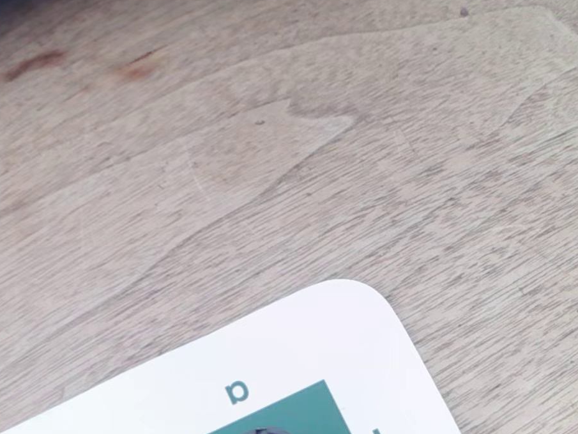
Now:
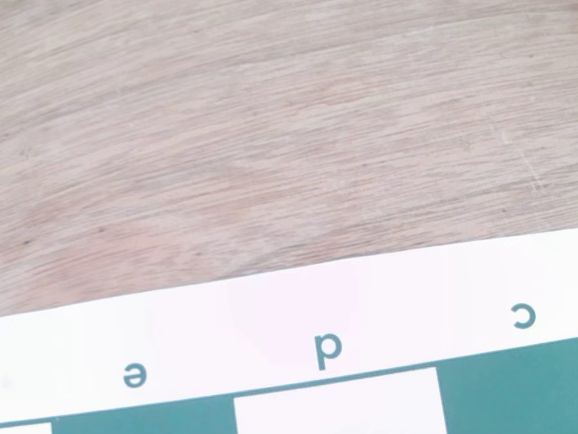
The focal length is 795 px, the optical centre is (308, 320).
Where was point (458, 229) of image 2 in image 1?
out of view
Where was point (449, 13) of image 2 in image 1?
out of view
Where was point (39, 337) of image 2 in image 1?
out of view
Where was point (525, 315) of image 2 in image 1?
out of view
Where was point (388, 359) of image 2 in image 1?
out of view
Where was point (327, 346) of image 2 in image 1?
out of view
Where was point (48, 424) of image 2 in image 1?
out of view
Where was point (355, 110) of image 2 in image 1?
out of view
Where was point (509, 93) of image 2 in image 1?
out of view
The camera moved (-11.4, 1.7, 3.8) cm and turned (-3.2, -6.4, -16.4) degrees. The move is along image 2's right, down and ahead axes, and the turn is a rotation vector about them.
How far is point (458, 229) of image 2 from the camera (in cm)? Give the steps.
Match in image 1: out of view, so can't triangulate
Estimated depth ≈ 15.3 cm
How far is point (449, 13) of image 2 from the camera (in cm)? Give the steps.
Match in image 1: out of view, so can't triangulate
Estimated depth ≈ 16.9 cm
